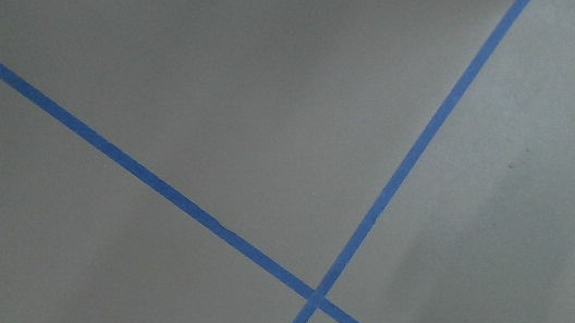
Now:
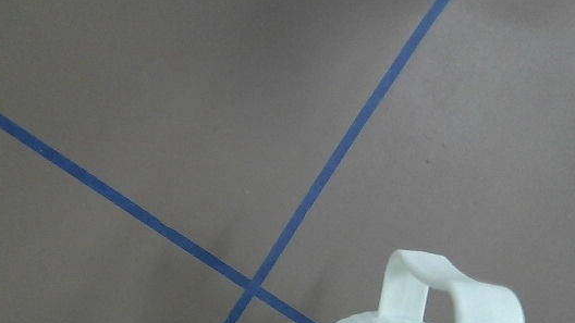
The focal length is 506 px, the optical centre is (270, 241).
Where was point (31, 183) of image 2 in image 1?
[87, 177]
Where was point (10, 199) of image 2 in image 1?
[64, 193]
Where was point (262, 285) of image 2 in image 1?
[327, 296]
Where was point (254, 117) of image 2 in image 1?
[322, 115]
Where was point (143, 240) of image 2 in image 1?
[200, 242]
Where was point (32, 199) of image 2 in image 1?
[87, 194]
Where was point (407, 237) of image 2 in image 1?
[489, 249]
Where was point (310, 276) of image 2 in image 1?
[380, 289]
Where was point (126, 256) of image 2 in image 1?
[182, 258]
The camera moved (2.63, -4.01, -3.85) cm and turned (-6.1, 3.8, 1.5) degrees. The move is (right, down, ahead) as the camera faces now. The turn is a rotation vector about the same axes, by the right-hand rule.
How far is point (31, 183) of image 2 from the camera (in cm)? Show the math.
Same point in image 1: (87, 177)
Lens distortion: small
With the camera's turn undone = (87, 177) rotated by (6.1, -3.8, -1.5) degrees = (42, 124)
Parallax in y = 124 - 183 = -59 px
Pixels from centre = 124 - 241 = -117 px
Depth = (focal length × move down - pixels from centre × move ahead) / parallax = (506 × (-4.01) - (-117) × (-3.85)) / (-59) = (-2029.06 - 450.45) / (-59) = -2479.51 / (-59) = 42.0 cm
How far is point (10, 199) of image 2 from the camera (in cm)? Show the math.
Same point in image 1: (64, 193)
Lens distortion: small
With the camera's turn undone = (64, 193) rotated by (6.1, -3.8, -1.5) degrees = (18, 142)
Parallax in y = 142 - 199 = -57 px
Pixels from centre = 142 - 241 = -99 px
Depth = (focal length × move down - pixels from centre × move ahead) / parallax = (506 × (-4.01) - (-99) × (-3.85)) / (-57) = (-2029.06 - 381.15) / (-57) = -2410.21 / (-57) = 42.3 cm
